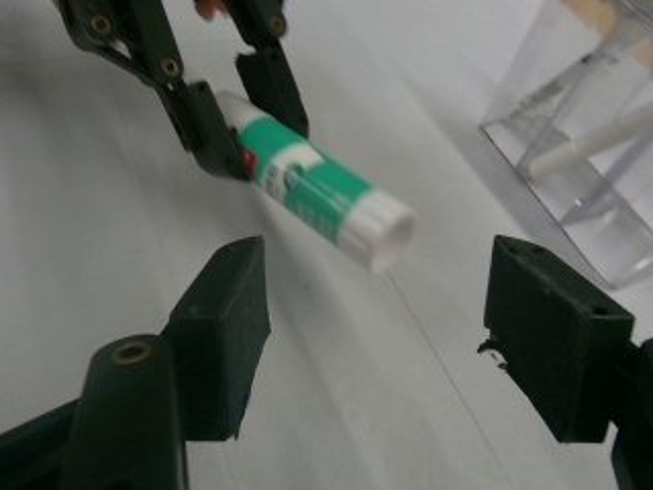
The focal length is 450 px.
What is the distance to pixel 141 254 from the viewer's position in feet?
0.639

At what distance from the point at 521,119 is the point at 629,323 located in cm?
20.8

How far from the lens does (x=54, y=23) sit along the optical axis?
27.2 cm

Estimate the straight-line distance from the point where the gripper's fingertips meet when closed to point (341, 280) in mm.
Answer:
90

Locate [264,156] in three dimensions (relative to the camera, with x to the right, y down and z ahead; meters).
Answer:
(-0.022, -0.032, 0.160)

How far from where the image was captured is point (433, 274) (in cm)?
21.0

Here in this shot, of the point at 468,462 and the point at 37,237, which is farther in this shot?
the point at 37,237

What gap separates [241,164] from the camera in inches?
6.49

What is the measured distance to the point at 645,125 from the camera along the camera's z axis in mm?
182

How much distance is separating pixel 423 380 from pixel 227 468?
0.081 m

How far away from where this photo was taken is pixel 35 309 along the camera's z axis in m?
0.175

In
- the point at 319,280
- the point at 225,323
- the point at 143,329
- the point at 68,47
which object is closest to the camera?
the point at 225,323

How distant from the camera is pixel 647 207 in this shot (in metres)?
0.191

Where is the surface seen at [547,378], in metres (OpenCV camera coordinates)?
(0.039, 0.024, 0.078)

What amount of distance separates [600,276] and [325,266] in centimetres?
14.2

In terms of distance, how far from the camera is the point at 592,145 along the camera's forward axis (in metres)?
0.208

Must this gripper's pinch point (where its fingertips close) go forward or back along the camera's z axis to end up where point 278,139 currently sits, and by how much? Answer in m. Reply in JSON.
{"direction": "forward", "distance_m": 0.049}

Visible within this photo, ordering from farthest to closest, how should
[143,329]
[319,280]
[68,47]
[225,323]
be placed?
[68,47], [319,280], [143,329], [225,323]

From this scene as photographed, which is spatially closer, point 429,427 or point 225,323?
point 225,323

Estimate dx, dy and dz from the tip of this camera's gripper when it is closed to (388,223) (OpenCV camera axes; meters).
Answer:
(0.009, -0.014, 0.036)

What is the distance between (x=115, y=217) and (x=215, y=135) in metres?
0.078

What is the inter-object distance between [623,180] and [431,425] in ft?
0.460

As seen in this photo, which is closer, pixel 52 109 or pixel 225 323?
pixel 225 323

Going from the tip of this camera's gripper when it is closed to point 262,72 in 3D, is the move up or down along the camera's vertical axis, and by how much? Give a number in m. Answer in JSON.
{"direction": "up", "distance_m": 0.072}

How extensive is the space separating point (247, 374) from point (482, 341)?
13.7 centimetres

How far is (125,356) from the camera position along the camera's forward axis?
0.067 m

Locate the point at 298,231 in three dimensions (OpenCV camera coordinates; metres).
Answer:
(-0.013, -0.006, 0.213)
